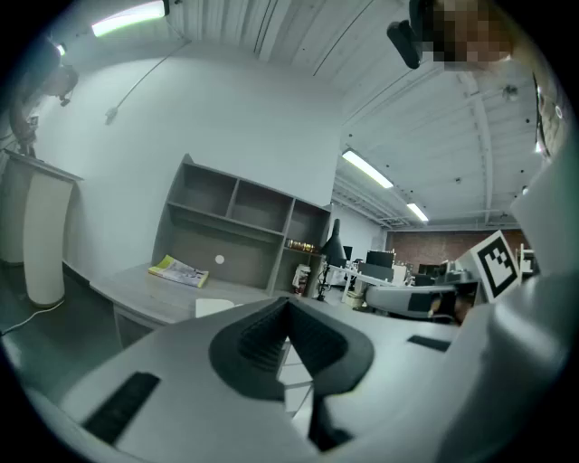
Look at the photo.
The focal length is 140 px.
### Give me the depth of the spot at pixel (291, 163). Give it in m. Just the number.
0.890

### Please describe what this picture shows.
A wide-angle view from a gripper shows an office-like room with a grey desk and shelving unit against a white wall, a yellowish magazine or booklet on the desk, and further desks in the background beneath ceiling lights.

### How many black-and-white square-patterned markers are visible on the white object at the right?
One marker

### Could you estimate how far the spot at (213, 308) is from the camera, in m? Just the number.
0.372

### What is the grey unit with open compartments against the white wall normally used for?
It is normally used for storing and displaying items such as books.

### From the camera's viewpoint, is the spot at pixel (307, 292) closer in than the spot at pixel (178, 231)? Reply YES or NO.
NO.

